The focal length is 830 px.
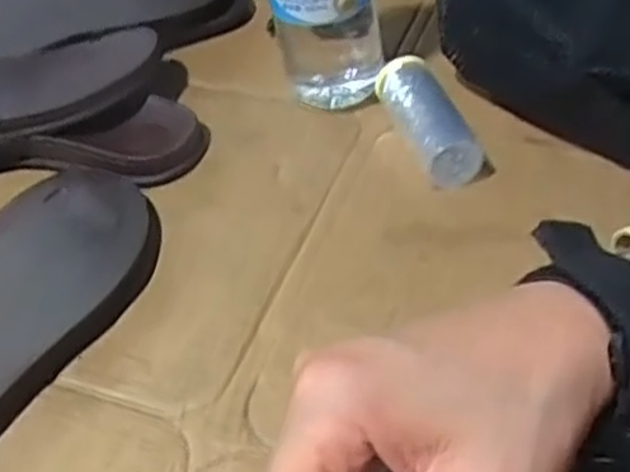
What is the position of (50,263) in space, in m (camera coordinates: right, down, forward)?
(-0.139, 0.014, 0.432)

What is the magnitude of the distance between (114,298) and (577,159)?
272 mm

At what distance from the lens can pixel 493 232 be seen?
446mm

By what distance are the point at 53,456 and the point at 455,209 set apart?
0.239 meters

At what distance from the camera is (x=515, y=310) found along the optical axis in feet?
0.847

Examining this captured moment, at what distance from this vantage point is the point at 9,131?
1.610 feet

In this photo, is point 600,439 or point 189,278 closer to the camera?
point 600,439

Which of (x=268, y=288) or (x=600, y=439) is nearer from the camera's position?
(x=600, y=439)

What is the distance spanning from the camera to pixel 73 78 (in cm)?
52.9

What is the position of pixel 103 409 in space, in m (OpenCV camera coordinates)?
(-0.097, 0.079, 0.383)

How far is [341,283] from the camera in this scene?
1.394 feet

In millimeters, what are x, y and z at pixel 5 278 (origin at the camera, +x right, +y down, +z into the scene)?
(-160, 22, 425)

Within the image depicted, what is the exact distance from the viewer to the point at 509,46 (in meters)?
0.458

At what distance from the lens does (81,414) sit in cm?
38.2

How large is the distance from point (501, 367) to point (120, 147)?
1.071 feet

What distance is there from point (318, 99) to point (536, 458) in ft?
1.136

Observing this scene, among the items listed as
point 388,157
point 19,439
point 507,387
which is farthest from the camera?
point 388,157

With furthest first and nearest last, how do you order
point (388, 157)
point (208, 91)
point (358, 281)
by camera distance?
point (208, 91) > point (388, 157) > point (358, 281)

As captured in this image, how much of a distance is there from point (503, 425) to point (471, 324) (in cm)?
3.3

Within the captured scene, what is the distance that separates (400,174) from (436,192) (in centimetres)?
2.4

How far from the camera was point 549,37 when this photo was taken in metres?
0.427

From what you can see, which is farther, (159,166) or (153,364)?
(159,166)

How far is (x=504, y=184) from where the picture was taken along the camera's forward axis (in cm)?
47.2
